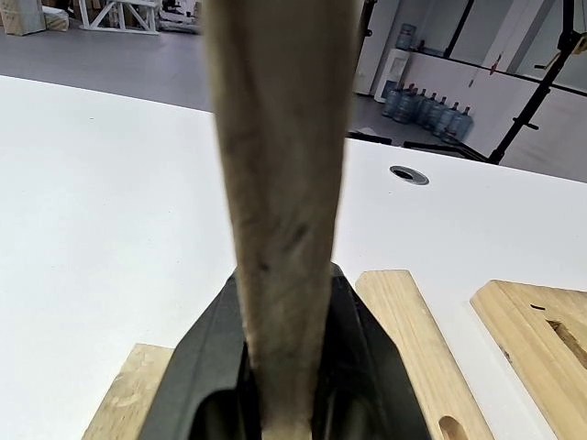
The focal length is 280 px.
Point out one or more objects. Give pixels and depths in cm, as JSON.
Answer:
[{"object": "short wooden crossbar", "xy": [280, 183], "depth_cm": 4.1}]

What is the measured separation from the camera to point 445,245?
28.3 cm

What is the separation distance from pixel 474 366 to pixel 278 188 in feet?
0.655

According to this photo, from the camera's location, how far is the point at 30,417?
111mm

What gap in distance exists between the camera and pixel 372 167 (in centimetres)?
40.8

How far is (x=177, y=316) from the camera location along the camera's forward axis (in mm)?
161

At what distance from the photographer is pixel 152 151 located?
1.008 ft

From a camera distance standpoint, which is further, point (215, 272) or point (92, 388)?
point (215, 272)

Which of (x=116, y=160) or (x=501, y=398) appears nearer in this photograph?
(x=501, y=398)

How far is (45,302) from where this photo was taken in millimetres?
152

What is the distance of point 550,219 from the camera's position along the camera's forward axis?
0.395 metres

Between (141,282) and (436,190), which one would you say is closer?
(141,282)

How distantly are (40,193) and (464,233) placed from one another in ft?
1.316

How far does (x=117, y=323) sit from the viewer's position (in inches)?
5.96

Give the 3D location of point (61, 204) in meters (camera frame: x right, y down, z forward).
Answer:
(-0.177, -0.027, 0.213)

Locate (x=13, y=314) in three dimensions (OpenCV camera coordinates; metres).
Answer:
(-0.145, 0.039, 0.142)

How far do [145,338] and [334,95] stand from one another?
15.6 centimetres

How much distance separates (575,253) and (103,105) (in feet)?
2.059
